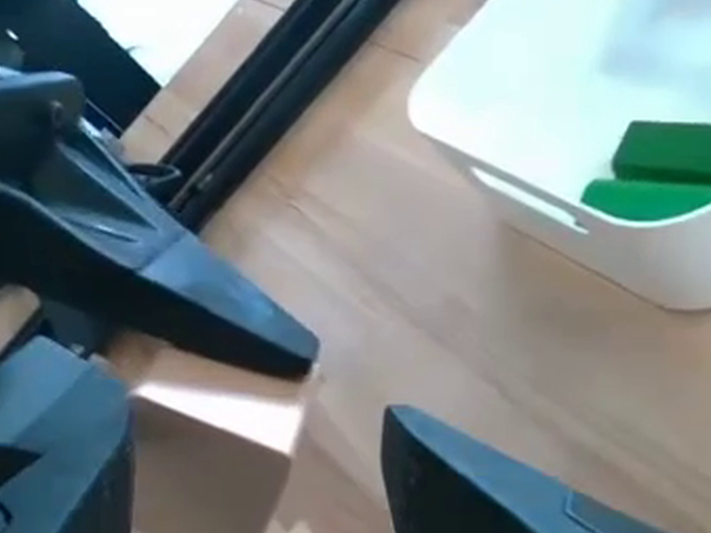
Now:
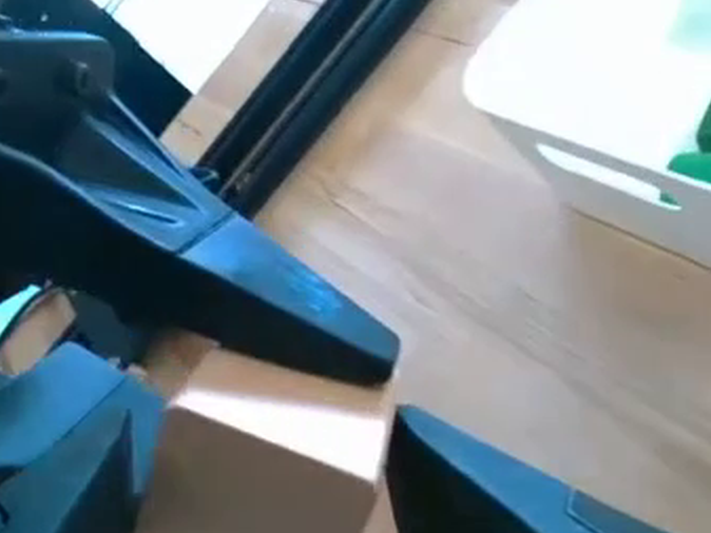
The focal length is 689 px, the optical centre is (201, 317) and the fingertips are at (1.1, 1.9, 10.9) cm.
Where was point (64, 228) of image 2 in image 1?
[40, 249]
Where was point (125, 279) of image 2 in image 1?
[92, 291]
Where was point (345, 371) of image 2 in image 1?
[272, 367]
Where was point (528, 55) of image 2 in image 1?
[468, 82]
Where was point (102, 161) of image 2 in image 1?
[73, 186]
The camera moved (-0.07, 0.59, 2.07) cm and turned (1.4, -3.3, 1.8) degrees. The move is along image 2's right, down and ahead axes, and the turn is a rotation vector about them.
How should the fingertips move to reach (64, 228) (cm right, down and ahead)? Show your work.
In image 1: (40, 249)
Lens distortion: small
Without the rotation = (40, 249) rotated by (-1.4, 3.3, -1.8) degrees = (80, 271)
Disparity in y = 271 - 228 = 43 px
Pixels from centre = 271 - 317 = -46 px
Depth = (focal length * move down - pixels from centre * move ahead) / disparity = (689 * 0.59 - (-46) * 2.07) / 43 = (406.51 - (-95.22)) / 43 = 501.73 / 43 = 11.7 cm
Right of the camera = (x - centre x) * depth / focal length = (64 - 201) * 11.7 / 689 = -2.3 cm
Down from the camera = (y - centre y) * depth / focal length = (228 - 317) * 11.7 / 689 = -1.5 cm
From the fingertips = (right, down, depth) - fingertips = (-2.3, -1.5, 11.7) - (1.1, 1.9, 10.9) = (-3.4, -3.4, 0.8) cm
Between the fingers? no
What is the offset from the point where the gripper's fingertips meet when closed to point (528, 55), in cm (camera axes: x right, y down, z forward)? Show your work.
In image 1: (468, 82)
Lens distortion: small
Without the rotation = (468, 82) rotated by (-1.4, 3.3, -1.8) degrees = (505, 86)
Disparity in y = 86 - 55 = 31 px
Pixels from centre = 86 - 317 = -231 px
Depth = (focal length * move down - pixels from centre * move ahead) / disparity = (689 * 0.59 - (-231) * 2.07) / 31 = (406.51 - (-478.17)) / 31 = 884.68 / 31 = 28.5 cm
Right of the camera ~ 13.7 cm
Down from the camera ~ -11.0 cm
From the fingertips = (right, down, depth) - fingertips = (13.7, -11.0, 28.5) - (1.1, 1.9, 10.9) = (12.6, -12.9, 17.6) cm
Between the fingers? no
